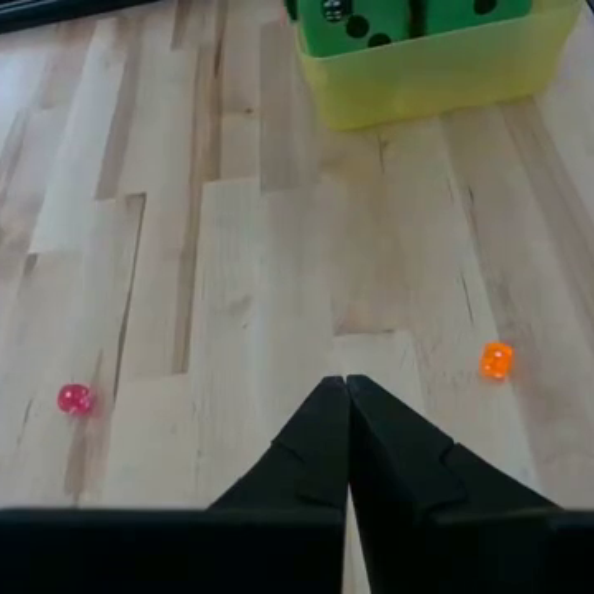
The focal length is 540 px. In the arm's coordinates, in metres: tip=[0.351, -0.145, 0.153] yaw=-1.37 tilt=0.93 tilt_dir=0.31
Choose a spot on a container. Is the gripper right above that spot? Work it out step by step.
Container: at (443, 83)
Where the gripper would land: (377, 537)
Offset right in the image ≈ 0.069 m
Offset up in the image ≈ 0.278 m
Image right, in the arm's axes = (cos(yaw), sin(yaw)) = (cos(-1.37), sin(-1.37)) = (0.199, -0.980)
Image up, in the arm's axes = (-sin(yaw), cos(yaw)) = (0.980, 0.199)
Move = offset right × image right + offset up × image up = 0.069 × (0.199, -0.980) + 0.278 × (0.980, 0.199) = (0.286, -0.012) m
New position = tip + move = (0.351, -0.145) + (0.286, -0.012) = (0.637, -0.157) m
Distance to move = √(0.286² + (-0.012)²) = 0.286 m
Lined up (within 0.02 m)? 0.286 ≥ 0.02, so no
